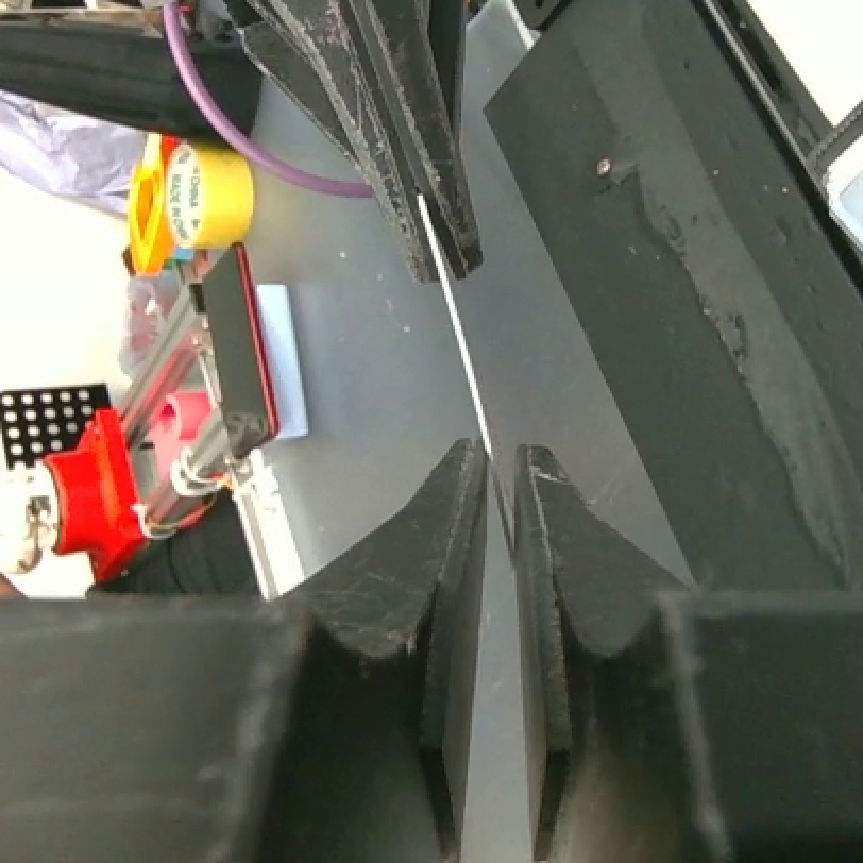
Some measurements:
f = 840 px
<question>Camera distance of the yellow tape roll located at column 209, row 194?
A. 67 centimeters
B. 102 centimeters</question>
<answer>A. 67 centimeters</answer>
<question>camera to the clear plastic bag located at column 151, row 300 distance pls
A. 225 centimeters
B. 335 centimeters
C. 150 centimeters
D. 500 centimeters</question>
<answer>A. 225 centimeters</answer>
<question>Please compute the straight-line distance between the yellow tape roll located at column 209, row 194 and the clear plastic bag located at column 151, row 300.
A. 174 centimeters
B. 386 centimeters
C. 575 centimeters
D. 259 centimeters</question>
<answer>A. 174 centimeters</answer>
